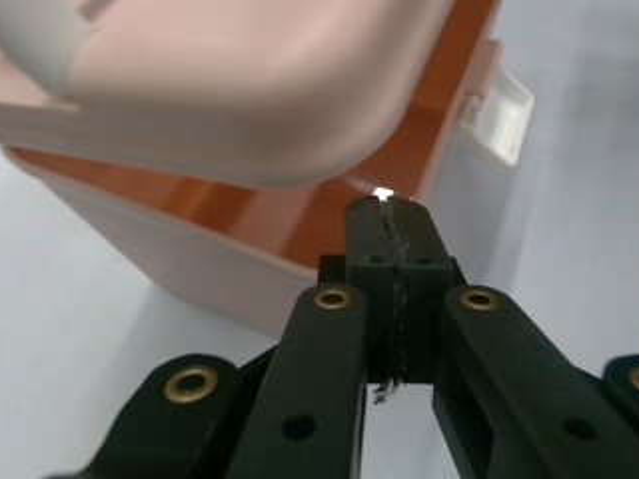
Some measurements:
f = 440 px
Q1. Compare the surface at (2, 174) with the surface at (284, 280): which one is closer to the camera?
A1. The surface at (284, 280).

Q2. Estimate depth: the surface at (212, 310). Don't use digits.
A2. Ten inches.

Q3. Distance of the surface at (486, 160) relative to the surface at (2, 174)? Don't use digits.
A3. Thirteen inches.

Q4. which one is more distant the surface at (610, 298) or the surface at (486, 160)
A4. The surface at (610, 298).

Q5. depth of the surface at (316, 236)
Don't use digits.
A5. Eleven inches.

Q6. Report the depth value at the surface at (552, 174). Don't use digits.
A6. Eleven inches.

